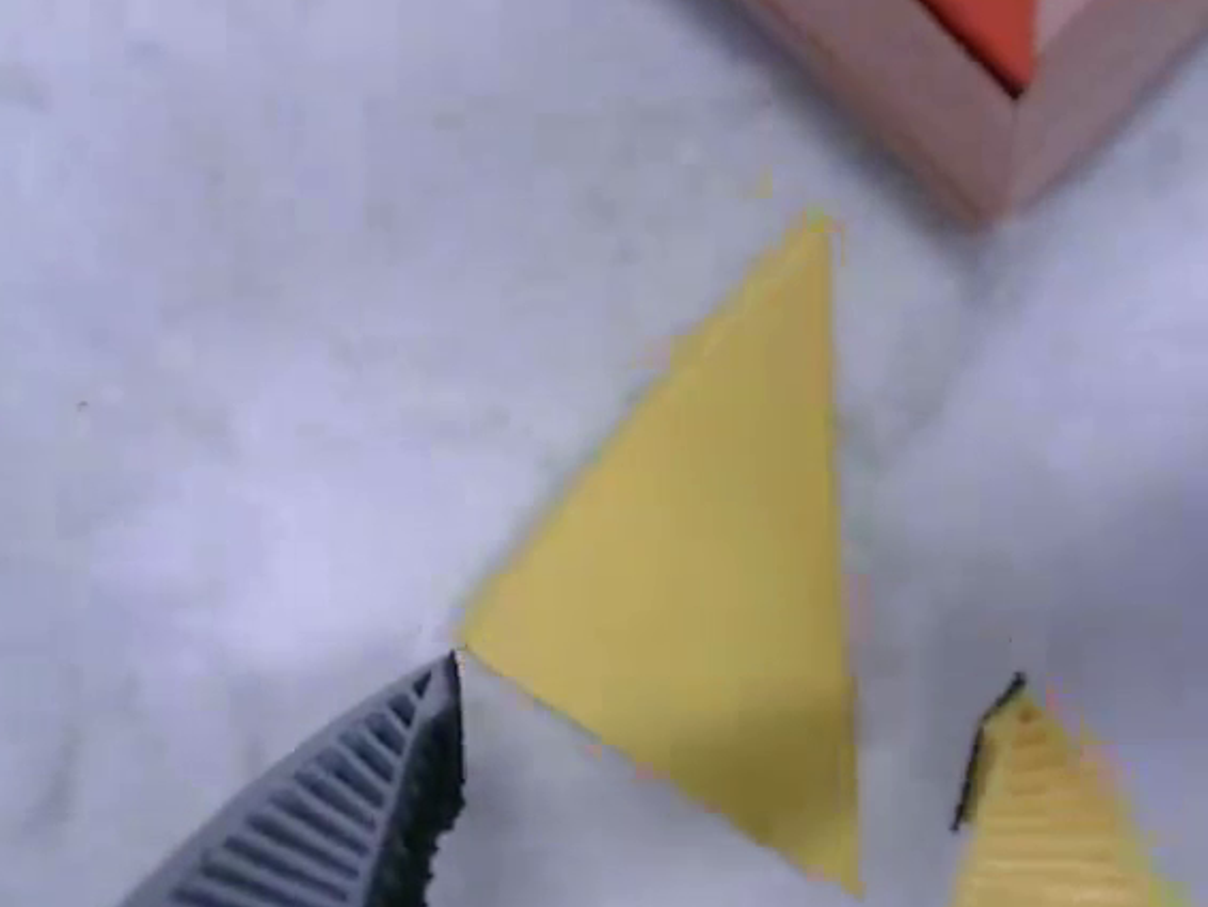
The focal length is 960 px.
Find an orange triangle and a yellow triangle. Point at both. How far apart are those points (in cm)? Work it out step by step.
Orange triangle: pixel (1010, 45), depth ≈ 10.2 cm
Yellow triangle: pixel (669, 611), depth ≈ 12.4 cm
Gap in the image plane ≈ 7.0 cm
Depth gap = 12.4 − 10.2 = 2.2 cm
Total distance = √(gap in the image plane² + depth gap²) = √(7.0² + 2.2²) = 7.3 cm
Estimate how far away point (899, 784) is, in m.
0.140
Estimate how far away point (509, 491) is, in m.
0.126
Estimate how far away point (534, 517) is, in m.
0.127
